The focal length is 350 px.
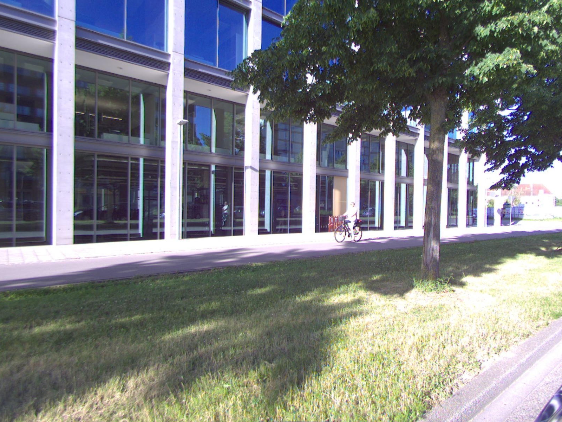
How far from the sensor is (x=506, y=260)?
962 cm

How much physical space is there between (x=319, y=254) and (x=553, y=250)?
9298 millimetres

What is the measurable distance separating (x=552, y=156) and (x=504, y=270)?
32.9ft

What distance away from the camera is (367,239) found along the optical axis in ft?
51.5

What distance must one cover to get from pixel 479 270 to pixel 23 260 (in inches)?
441

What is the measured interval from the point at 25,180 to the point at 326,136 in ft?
36.7

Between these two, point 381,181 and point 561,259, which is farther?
point 381,181

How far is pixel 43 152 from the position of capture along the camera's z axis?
1326 centimetres

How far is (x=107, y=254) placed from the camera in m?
10.2

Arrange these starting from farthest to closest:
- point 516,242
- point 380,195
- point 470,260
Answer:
point 380,195, point 516,242, point 470,260

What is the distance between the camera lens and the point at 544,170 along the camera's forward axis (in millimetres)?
15048

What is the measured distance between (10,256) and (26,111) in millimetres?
5915

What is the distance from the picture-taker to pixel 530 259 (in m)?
9.72

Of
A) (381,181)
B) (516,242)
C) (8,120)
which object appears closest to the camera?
(8,120)

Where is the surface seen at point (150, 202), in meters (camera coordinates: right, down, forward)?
(-6.27, -0.40, 17.16)

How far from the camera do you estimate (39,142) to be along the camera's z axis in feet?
42.8

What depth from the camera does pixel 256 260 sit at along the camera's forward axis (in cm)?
961

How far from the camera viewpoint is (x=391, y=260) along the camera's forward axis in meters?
9.49

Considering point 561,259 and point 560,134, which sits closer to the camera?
point 561,259

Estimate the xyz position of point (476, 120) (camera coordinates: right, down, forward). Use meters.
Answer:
(8.99, -4.00, 15.53)

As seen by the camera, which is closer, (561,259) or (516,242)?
(561,259)

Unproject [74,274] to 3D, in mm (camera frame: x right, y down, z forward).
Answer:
(-4277, 1275, 7476)

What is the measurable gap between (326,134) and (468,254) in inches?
242
